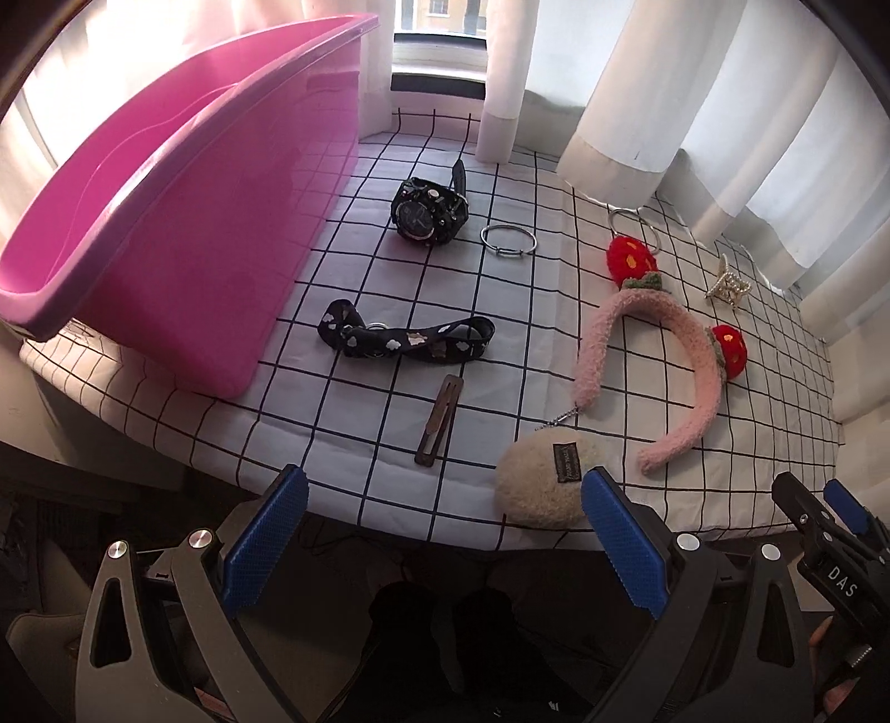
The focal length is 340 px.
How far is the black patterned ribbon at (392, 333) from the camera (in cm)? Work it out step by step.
Actual span ~ 13.0 cm
Edge pixels: (318, 324), (487, 345)
Span in pixels = sqrt((487 - 318)**2 + (345 - 324)**2) = 170 px
Distance = focal length * actual span / span in pixels = 340 * 13.0 / 170 = 26.0 cm
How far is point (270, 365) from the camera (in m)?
0.25
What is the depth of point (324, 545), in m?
0.84
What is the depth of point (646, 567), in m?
0.06
